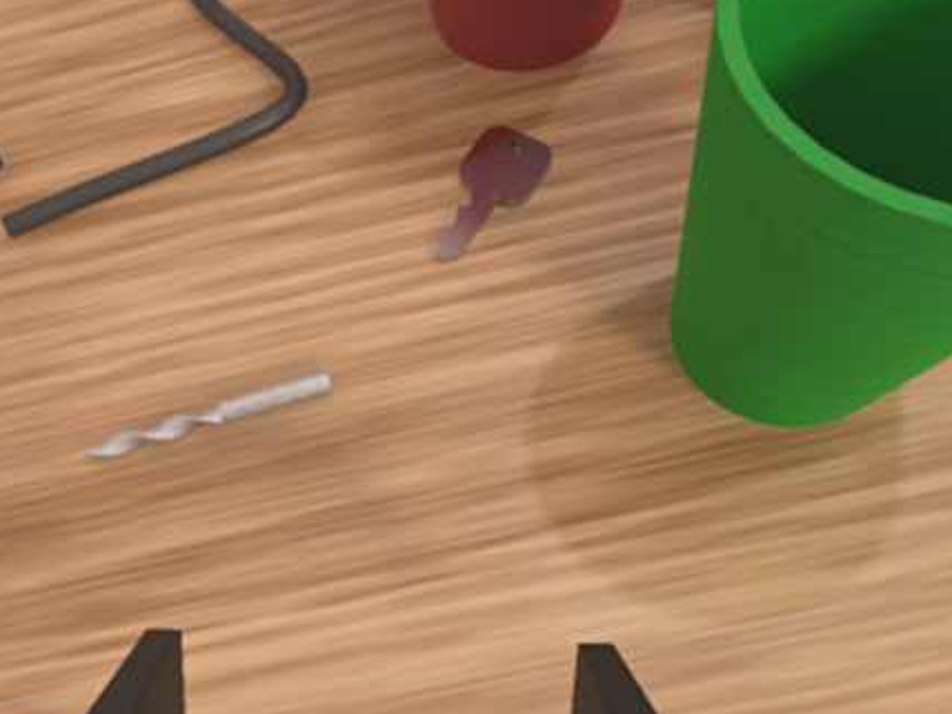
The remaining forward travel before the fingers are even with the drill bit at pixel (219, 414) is 7.2 centimeters.
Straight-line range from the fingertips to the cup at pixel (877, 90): 15.0 centimeters.
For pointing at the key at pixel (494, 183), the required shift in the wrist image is up.
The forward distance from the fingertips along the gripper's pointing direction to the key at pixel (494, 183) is 10.5 centimeters.
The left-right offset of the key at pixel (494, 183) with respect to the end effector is 3.0 centimeters to the right.
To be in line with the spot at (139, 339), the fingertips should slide 6.7 centimeters to the left.
